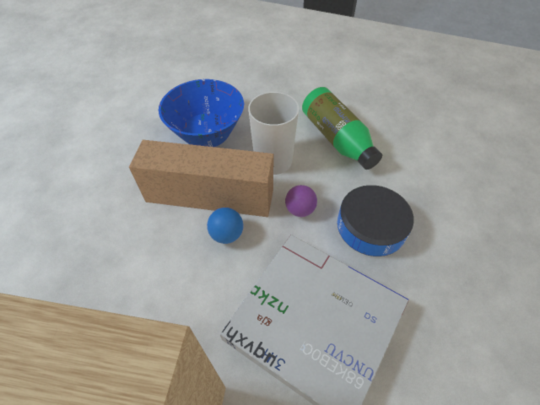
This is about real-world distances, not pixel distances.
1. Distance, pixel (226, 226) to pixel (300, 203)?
About 0.09m.
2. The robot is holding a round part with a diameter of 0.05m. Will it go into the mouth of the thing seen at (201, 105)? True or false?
True.
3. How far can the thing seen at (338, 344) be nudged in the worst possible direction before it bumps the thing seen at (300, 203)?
About 0.03m.
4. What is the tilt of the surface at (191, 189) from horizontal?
About 90°.
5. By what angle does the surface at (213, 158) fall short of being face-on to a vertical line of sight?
About 0°.
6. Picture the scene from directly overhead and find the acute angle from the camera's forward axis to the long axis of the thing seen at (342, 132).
About 28°.
